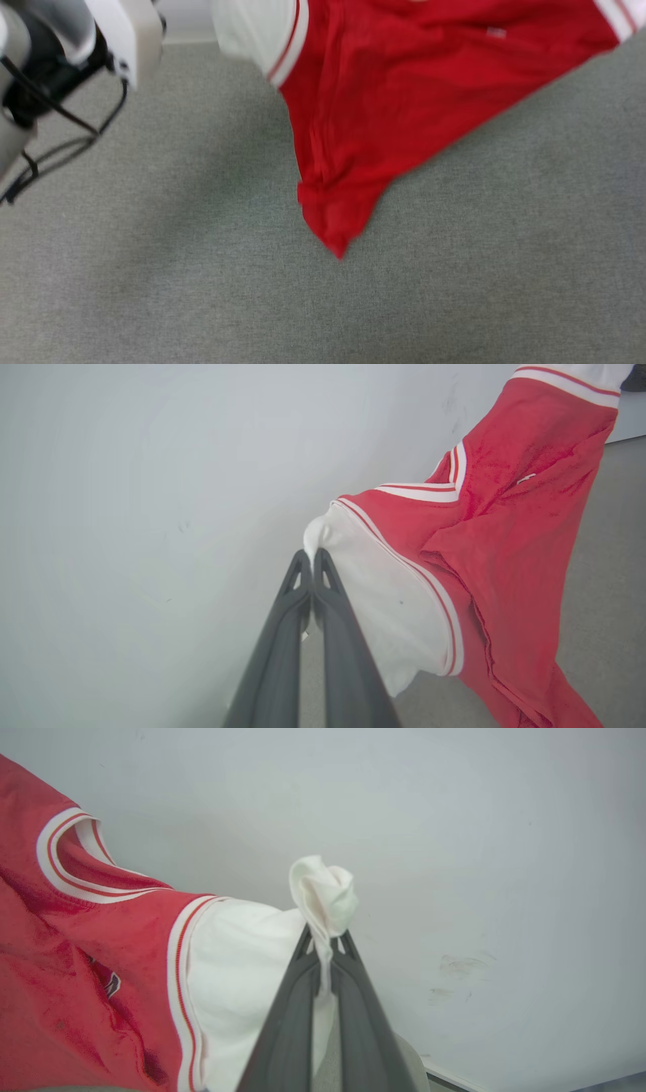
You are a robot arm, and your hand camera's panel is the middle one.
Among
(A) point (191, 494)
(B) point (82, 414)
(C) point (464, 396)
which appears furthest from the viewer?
(C) point (464, 396)

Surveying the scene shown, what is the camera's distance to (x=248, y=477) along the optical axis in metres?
0.41

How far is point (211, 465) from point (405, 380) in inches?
15.91

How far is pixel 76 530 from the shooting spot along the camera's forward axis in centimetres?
32.4

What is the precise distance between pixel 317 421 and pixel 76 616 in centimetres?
49.8

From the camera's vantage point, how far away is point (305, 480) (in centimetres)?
46.0

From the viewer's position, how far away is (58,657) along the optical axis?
0.37 m

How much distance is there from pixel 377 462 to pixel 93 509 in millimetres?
489

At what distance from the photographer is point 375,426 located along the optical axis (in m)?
0.49

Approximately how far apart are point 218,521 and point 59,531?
206 mm

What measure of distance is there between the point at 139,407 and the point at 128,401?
1.3 cm

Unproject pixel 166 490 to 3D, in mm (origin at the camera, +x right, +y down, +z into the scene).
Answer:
(-228, -72, 359)

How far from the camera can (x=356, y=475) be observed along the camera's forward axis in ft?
1.68

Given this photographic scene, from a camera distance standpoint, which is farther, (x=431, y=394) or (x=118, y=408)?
(x=431, y=394)

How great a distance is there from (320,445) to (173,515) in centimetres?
27.2

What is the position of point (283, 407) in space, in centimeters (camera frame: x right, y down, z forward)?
(-6.0, -21.1, 39.2)

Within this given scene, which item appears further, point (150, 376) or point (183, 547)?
point (183, 547)

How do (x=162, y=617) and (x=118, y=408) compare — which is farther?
(x=162, y=617)

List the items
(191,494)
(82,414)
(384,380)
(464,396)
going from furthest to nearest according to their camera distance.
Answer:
(464,396) → (384,380) → (191,494) → (82,414)

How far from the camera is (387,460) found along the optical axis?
535 mm

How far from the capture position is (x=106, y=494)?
32.5 centimetres

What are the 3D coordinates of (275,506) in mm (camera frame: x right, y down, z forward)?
(-83, -59, 454)

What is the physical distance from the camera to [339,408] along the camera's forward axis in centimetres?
43.6
